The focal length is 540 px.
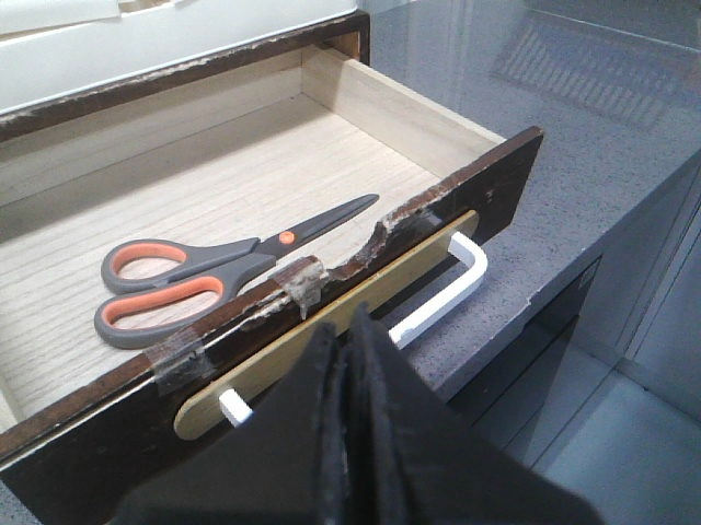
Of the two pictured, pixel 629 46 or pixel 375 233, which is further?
pixel 629 46

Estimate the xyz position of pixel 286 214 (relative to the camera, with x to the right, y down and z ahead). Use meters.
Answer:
(-0.044, -0.016, 0.366)

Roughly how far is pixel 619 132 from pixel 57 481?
0.68 metres

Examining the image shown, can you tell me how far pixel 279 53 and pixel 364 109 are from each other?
8.7 centimetres

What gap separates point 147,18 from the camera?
1.004ft

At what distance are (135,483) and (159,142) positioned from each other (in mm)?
258

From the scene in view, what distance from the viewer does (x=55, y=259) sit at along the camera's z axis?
32.5 cm

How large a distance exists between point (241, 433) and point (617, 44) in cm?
98.1

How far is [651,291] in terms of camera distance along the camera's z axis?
1.14 m

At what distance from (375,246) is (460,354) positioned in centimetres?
19.0

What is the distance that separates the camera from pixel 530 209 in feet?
1.81

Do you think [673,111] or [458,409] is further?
[673,111]

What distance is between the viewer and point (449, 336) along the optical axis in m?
0.43

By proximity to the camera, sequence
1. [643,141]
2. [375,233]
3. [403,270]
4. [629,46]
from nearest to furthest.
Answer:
1. [375,233]
2. [403,270]
3. [643,141]
4. [629,46]

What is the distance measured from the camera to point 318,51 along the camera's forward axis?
43.8cm

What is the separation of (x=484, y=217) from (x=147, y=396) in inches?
8.41

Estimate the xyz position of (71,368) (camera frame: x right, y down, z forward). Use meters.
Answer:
(-0.141, 0.065, 0.272)

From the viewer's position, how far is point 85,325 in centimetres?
29.3

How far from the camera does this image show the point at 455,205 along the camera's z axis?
29.0cm

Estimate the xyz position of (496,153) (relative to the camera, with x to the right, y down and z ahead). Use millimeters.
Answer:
(82, -48, 304)

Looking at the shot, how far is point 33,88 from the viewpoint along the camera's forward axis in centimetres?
28.6

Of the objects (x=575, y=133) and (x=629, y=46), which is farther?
(x=629, y=46)

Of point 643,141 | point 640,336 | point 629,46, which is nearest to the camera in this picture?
point 643,141
